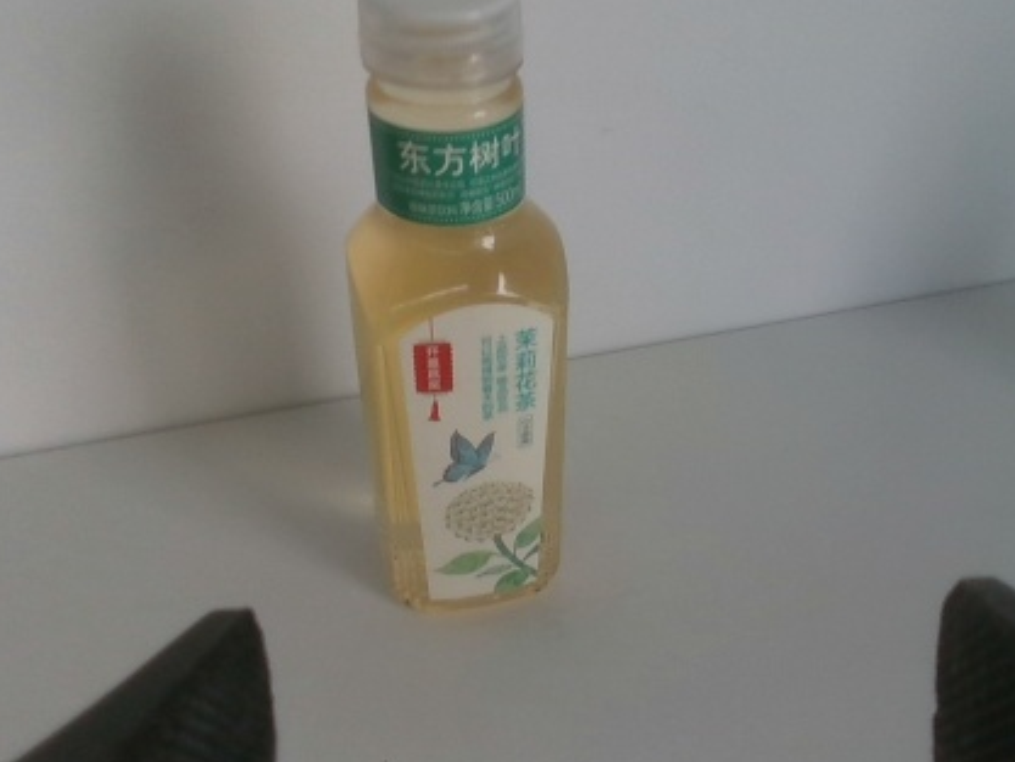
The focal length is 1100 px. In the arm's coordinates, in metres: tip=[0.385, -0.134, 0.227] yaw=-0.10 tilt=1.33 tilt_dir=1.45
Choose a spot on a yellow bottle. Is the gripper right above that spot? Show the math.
Yellow bottle: pixel (461, 320)
Where the gripper would land: below the image
Offset right in the image ~ -0.029 m
Offset up in the image ~ 0.170 m
Image right, in the arm's axes = (cos(yaw), sin(yaw)) = (cos(-0.10), sin(-0.10)) = (0.995, -0.100)
Image up, in the arm's axes = (-sin(yaw), cos(yaw)) = (0.100, 0.995)
Move = offset right * image right + offset up * image up = -0.029 * (0.995, -0.100) + 0.170 * (0.100, 0.995) = (-0.012, 0.172) m
New position = tip + move = (0.385, -0.134) + (-0.012, 0.172) = (0.373, 0.038) m
Length of the move = sqrt((-0.012)**2 + 0.172**2) = 0.172 m
Lined up (within 0.02 m)? 0.172 >= 0.02, so no
